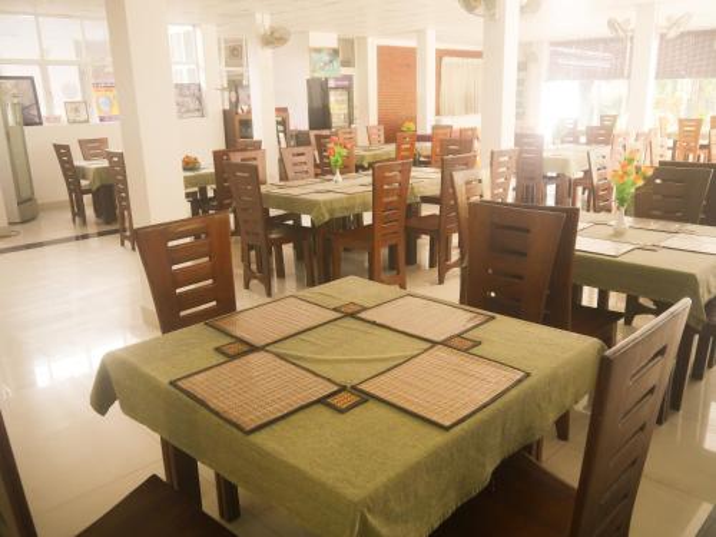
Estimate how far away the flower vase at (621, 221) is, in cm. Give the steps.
Endpoints: (619, 206), (619, 235)
True span ≈ 14.3 cm
Apparent span = 235 - 206 = 29 px
Focal length ≈ 590 px
Depth = focal length · true span / apparent span = 590 · 14.3 / 29 = 290.9 cm
